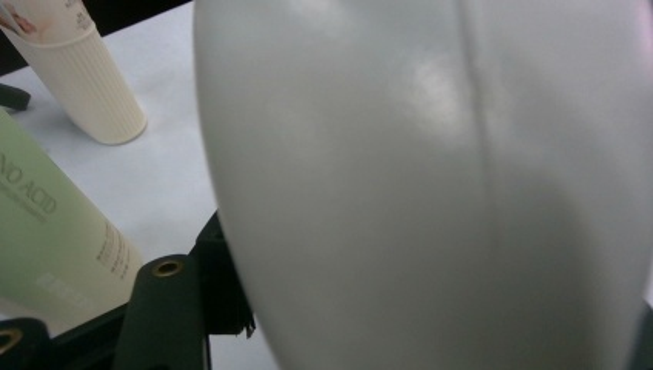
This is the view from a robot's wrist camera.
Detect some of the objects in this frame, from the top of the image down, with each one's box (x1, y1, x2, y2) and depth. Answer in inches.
- white ribbed cup: [3, 25, 146, 145]; 11.5 in
- light green bottle: [0, 109, 142, 335]; 7.6 in

